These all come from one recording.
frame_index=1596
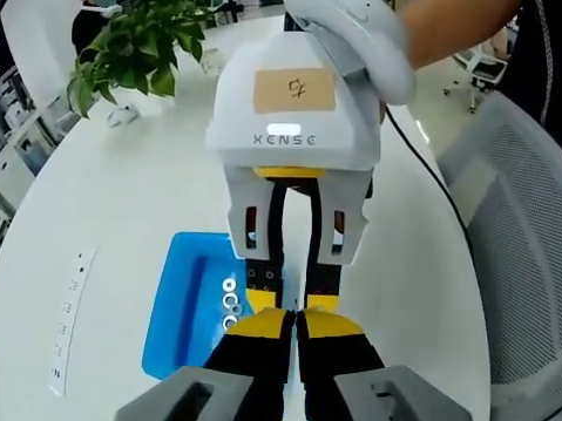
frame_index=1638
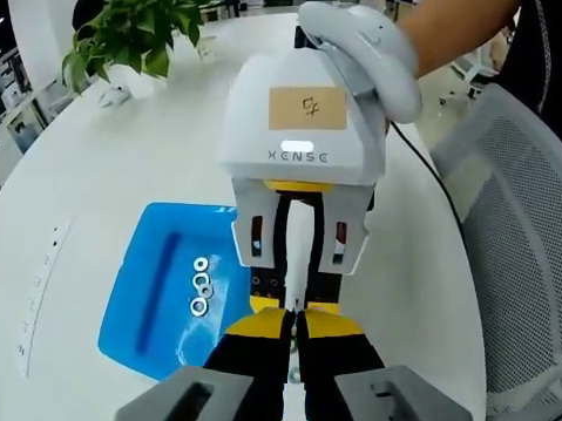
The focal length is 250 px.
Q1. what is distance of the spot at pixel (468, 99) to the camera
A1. Approx. 163 cm.

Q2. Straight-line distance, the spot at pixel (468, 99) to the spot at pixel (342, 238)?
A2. Approx. 248 cm.

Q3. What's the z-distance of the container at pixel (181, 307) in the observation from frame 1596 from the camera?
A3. Approx. 26 cm.

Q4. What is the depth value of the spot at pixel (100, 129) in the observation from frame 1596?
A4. Approx. 62 cm.

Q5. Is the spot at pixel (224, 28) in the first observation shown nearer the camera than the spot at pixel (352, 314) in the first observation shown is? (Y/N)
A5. N.

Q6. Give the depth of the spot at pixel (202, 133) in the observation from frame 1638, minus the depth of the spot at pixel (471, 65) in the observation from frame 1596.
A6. -86 cm.

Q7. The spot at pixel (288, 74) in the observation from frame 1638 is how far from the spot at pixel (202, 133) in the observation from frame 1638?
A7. Approx. 37 cm.

